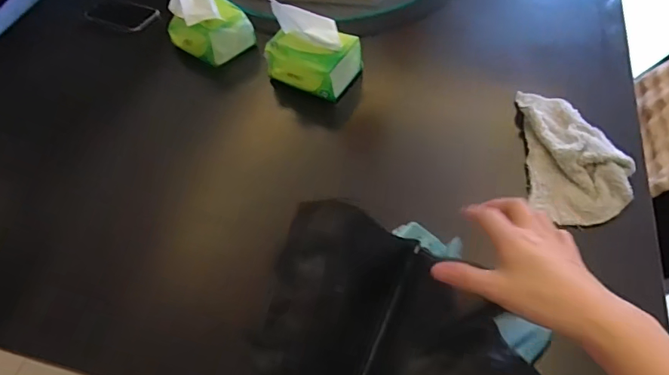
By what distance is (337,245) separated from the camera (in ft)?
1.372

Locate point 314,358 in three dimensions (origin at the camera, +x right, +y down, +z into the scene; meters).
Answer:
(-0.017, 0.148, 0.405)

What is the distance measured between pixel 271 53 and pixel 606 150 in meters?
0.521

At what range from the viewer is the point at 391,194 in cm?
188.5

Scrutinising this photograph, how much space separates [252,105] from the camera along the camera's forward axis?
66.38 inches

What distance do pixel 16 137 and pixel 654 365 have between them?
4.763 feet

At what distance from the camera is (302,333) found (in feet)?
1.325

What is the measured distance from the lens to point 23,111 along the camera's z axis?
1.248 m

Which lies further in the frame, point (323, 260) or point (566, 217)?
point (566, 217)

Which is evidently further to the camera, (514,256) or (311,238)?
(311,238)

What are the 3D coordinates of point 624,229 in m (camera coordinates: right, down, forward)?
(0.416, 0.060, 0.657)

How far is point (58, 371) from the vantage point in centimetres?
141.8

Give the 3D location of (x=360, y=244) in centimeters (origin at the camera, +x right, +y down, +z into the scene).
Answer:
(2.4, 5.4, 43.9)

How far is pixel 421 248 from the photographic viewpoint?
499 millimetres

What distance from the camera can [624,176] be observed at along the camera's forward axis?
602 mm

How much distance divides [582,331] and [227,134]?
1.581 meters

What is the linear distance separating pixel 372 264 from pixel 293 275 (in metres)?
0.083

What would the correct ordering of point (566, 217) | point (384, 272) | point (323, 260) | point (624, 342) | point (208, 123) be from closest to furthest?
point (624, 342) → point (323, 260) → point (384, 272) → point (566, 217) → point (208, 123)

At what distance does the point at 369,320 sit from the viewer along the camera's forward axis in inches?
17.46

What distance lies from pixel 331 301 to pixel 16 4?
1106 millimetres

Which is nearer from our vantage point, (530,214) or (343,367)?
(530,214)

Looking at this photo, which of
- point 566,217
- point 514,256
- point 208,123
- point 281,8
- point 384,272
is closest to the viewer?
point 514,256

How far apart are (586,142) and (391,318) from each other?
0.381 metres
